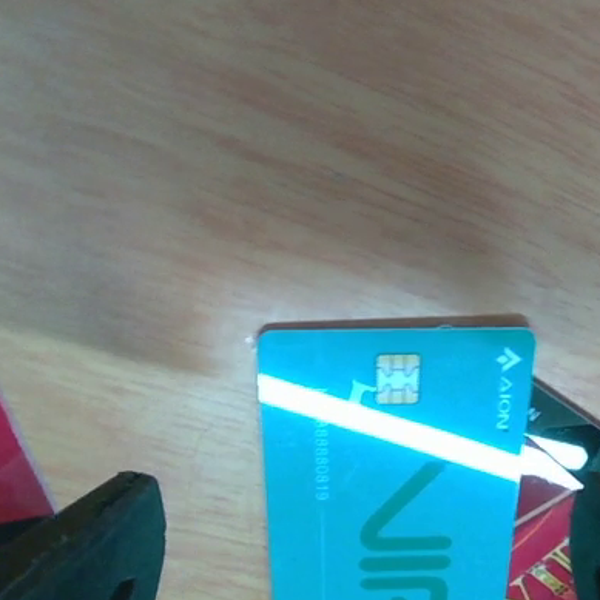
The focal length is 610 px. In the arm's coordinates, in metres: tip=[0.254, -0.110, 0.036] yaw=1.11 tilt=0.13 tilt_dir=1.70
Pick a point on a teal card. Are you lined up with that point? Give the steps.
Teal card: at (392, 429)
Where the gripper would land: (352, 409)
Error right in the image ≈ 0.009 m
Error up in the image ≈ -0.004 m
Image right, in the arm's axes = (cos(yaw), sin(yaw)) = (cos(1.11), sin(1.11)) = (0.445, 0.896)
Image up, in the arm's axes = (-sin(yaw), cos(yaw)) = (-0.896, 0.445)
Move = error right × image right + error up × image up = 0.009 × (0.445, 0.896) + (-0.004) × (-0.896, 0.445) = (0.008, 0.006) m
New position = tip + move = (0.254, -0.110) + (0.008, 0.006) = (0.262, -0.104) m
Length of the move = √(0.008² + 0.006²) = 0.010 m
Lined up (within 0.02 m)? 0.010 < 0.02, so yes
